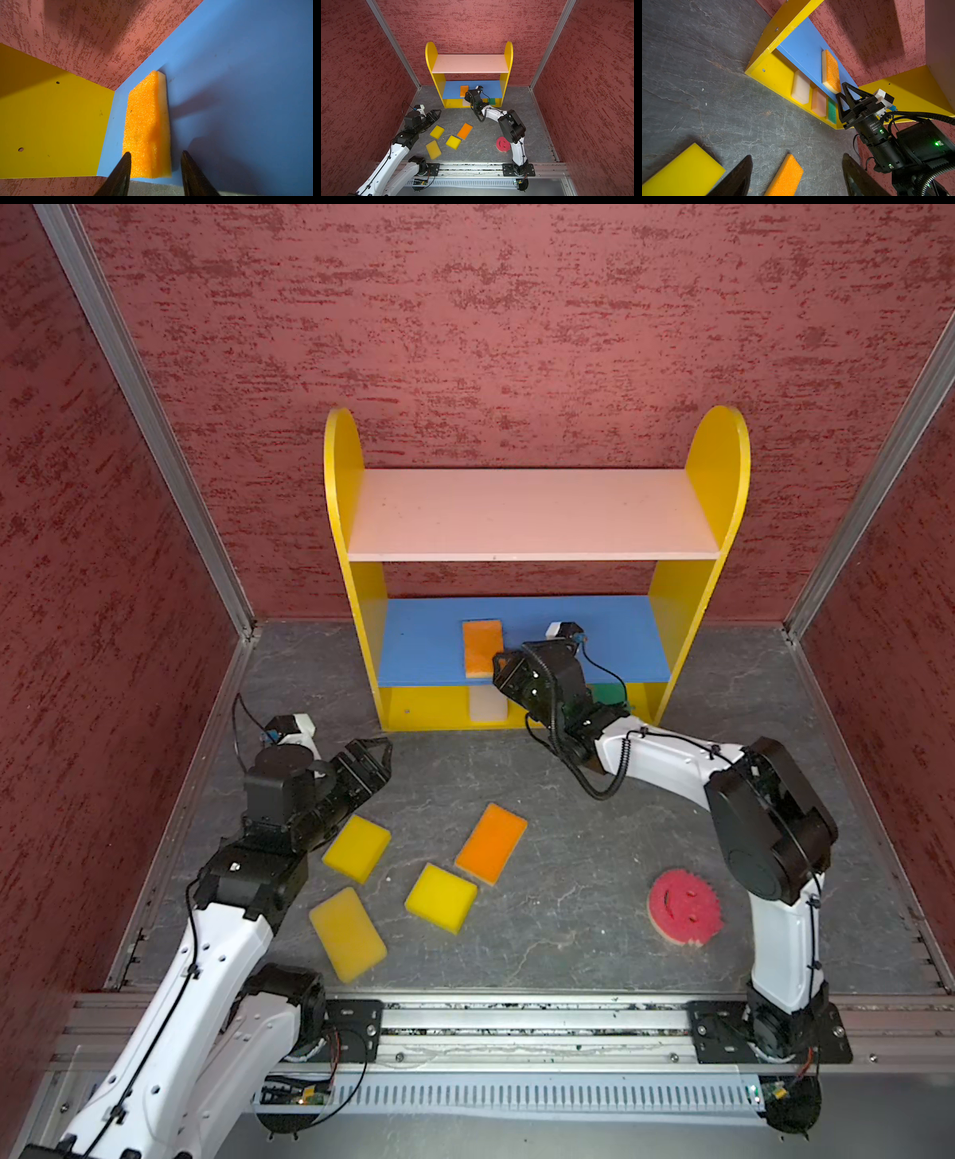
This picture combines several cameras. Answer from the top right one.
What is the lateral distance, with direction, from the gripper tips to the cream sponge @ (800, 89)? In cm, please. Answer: Right: 1.5 cm.
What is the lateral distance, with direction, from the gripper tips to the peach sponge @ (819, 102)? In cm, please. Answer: Right: 9.6 cm.
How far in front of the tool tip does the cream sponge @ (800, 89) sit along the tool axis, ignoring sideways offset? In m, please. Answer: 0.304 m.
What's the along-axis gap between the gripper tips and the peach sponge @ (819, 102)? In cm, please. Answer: 34.2 cm.
